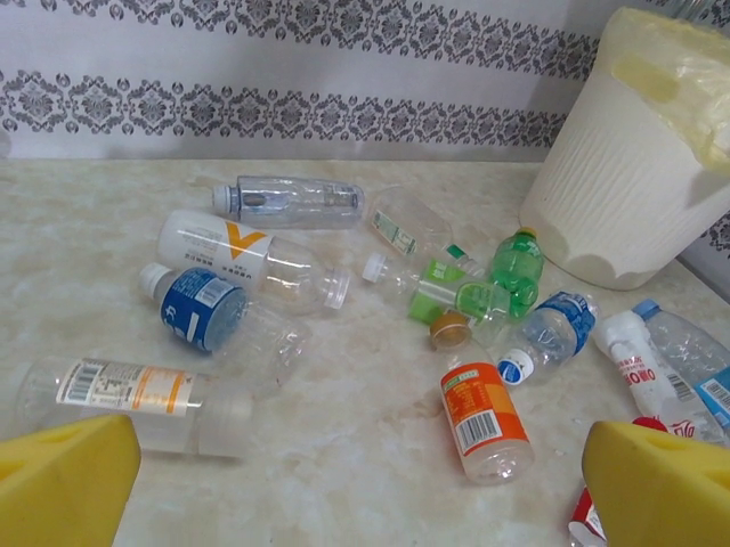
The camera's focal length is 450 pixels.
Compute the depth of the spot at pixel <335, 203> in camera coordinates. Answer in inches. The spot at pixel <335, 203> is at a depth of 22.0 inches.
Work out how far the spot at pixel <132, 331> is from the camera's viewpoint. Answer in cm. From the lens, the spot at pixel <132, 331> is about 40.5 centimeters away.
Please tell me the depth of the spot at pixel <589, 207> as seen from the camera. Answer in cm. The spot at pixel <589, 207> appears at a camera distance of 58.7 centimeters.
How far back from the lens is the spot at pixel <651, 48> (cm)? The z-distance from the camera to the spot at pixel <651, 48> is 47.3 centimeters.
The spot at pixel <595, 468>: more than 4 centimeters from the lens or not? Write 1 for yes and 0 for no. 1
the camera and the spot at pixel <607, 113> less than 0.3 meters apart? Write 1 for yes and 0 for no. 0
